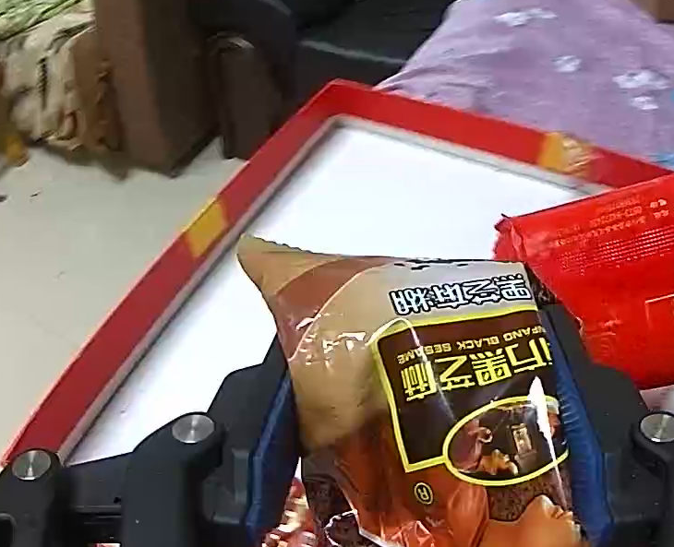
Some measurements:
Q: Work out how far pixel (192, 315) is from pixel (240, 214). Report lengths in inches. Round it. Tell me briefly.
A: Pixel (240, 214) lies at a distance from pixel (192, 315) of about 2 inches.
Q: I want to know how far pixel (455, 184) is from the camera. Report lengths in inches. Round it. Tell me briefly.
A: The depth of pixel (455, 184) is 11 inches.
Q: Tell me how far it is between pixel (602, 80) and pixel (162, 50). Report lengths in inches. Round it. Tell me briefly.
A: Straight-line distance, pixel (602, 80) to pixel (162, 50): 45 inches.
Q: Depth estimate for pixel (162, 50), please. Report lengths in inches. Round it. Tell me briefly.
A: Pixel (162, 50) has a depth from the camera of 49 inches.
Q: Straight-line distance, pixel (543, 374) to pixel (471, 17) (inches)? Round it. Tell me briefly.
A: The straight-line distance between pixel (543, 374) and pixel (471, 17) is 16 inches.
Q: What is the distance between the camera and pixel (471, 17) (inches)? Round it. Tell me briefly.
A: From the lens, pixel (471, 17) is about 17 inches away.
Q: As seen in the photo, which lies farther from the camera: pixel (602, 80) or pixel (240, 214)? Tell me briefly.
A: Of pixel (602, 80) and pixel (240, 214), the more remote from the camera is pixel (602, 80).
